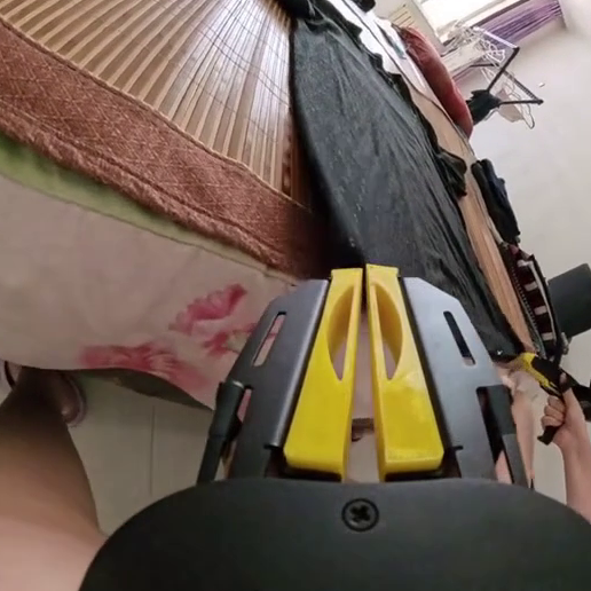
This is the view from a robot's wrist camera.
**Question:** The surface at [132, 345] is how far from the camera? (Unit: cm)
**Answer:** 32.5 cm.

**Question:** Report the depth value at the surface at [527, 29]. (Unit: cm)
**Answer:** 339.6 cm.

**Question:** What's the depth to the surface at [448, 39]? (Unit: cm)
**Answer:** 340.9 cm.

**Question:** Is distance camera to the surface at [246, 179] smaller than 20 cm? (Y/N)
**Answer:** N.

